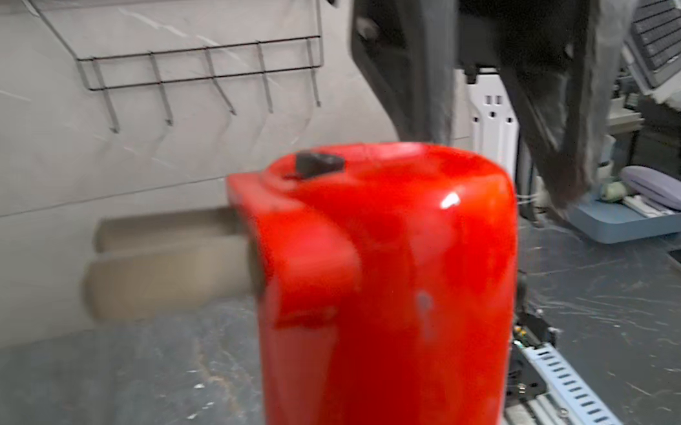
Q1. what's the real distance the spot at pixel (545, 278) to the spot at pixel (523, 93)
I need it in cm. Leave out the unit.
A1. 62.3

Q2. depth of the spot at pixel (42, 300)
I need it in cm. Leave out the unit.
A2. 77.5

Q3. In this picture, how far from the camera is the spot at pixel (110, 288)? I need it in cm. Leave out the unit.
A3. 5.2

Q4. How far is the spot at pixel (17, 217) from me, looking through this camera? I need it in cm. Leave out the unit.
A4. 72.0

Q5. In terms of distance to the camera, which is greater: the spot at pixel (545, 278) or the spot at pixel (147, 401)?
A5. spot at pixel (545, 278)

